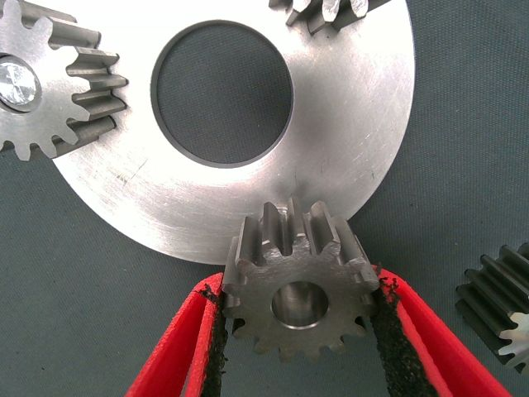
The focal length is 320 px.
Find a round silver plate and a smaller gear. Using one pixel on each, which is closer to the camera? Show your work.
Round silver plate: at (183, 206), depth ≈ 12.7 cm
Smaller gear: at (294, 255), depth ≈ 7.6 cm
Depths: 7.6 < 12.7
Closer: smaller gear
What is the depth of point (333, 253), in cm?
7.6
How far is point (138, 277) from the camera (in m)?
0.15
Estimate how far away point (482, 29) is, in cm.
11.4
